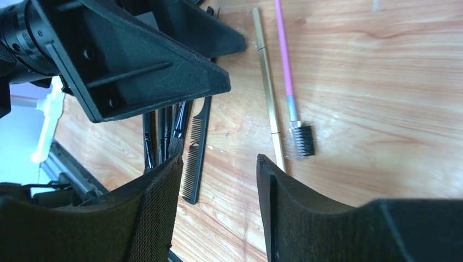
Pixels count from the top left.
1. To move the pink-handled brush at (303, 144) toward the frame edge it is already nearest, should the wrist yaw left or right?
left
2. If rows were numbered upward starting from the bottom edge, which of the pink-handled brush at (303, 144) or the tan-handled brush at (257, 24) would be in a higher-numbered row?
the tan-handled brush
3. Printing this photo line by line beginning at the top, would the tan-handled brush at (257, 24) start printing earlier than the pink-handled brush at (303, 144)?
yes
